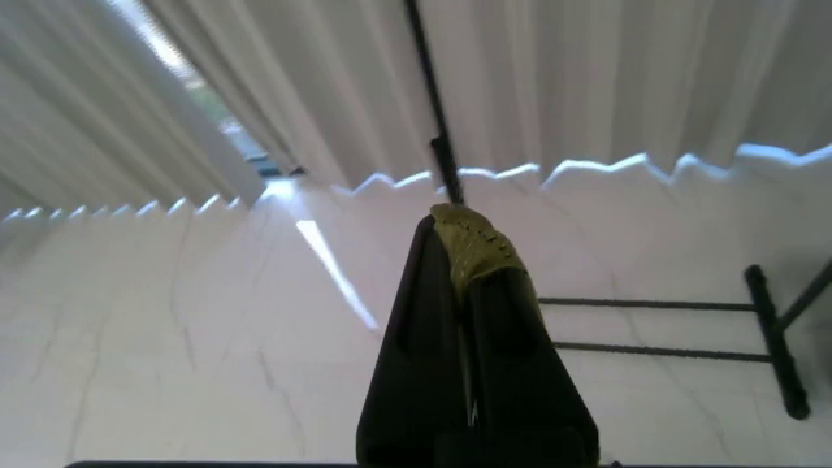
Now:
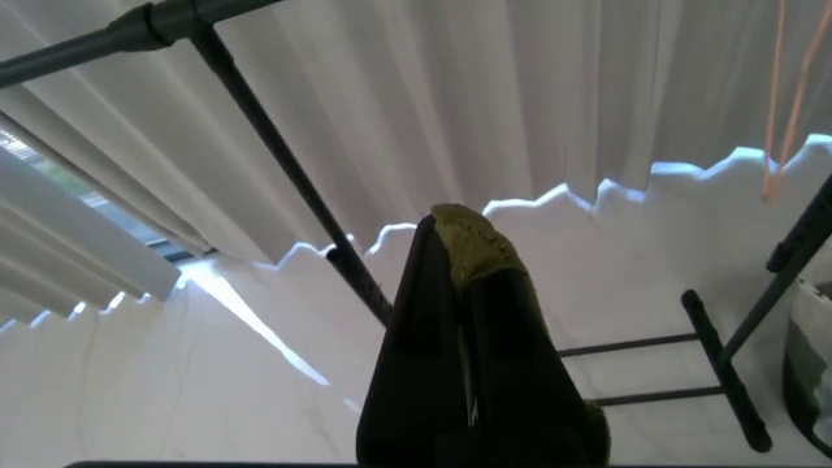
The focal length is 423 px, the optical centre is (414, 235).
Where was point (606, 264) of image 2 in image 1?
[672, 232]
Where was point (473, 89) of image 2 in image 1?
[574, 40]
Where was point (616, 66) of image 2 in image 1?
[723, 33]
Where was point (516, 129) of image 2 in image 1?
[607, 87]
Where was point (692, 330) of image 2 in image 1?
[750, 302]
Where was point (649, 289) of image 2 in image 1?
[711, 260]
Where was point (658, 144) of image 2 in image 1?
[749, 128]
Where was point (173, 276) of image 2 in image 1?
[260, 188]
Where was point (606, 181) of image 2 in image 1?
[687, 156]
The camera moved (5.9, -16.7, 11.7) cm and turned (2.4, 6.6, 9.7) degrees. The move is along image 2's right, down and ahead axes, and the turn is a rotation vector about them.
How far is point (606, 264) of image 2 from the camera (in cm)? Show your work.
In image 1: (672, 232)
Lens distortion: small
Without the rotation = (672, 232) rotated by (-2.4, -6.6, -9.7) degrees = (607, 212)
Disparity in y = 212 - 264 = -52 px
Pixels from centre = 212 - 235 = -23 px
Depth = (focal length × move down - pixels from centre × move ahead) / disparity = (423 × (-16.7) - (-23) × 11.7) / (-52) = (-7064.1 - (-269.1)) / (-52) = -6795 / (-52) = 130.7 cm
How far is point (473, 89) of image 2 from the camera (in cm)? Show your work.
In image 1: (574, 40)
Lens distortion: small
Without the rotation = (574, 40) rotated by (-2.4, -6.6, -9.7) degrees = (487, 48)
Disparity in y = 48 - 89 = -41 px
Pixels from centre = 48 - 235 = -187 px
Depth = (focal length × move down - pixels from centre × move ahead) / disparity = (423 × (-16.7) - (-187) × 11.7) / (-41) = (-7064.1 - (-2187.9)) / (-41) = -4876.2 / (-41) = 118.9 cm
